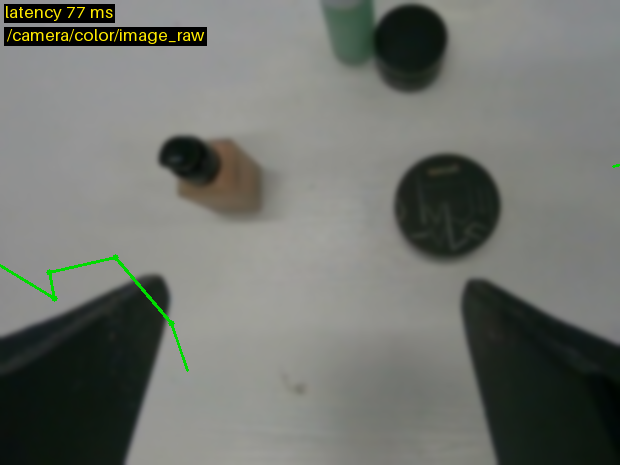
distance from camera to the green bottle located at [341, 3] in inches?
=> 10.5
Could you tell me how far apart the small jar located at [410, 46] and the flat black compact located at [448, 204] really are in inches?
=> 3.9
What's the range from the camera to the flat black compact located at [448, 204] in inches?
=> 11.4
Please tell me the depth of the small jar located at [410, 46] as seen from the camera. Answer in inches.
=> 11.9
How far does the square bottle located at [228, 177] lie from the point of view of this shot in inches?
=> 10.9
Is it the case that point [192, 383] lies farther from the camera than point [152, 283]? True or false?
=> True
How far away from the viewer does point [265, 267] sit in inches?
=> 13.0
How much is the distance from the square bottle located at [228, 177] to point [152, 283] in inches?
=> 5.6
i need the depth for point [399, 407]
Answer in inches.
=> 12.0
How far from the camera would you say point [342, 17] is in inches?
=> 11.0
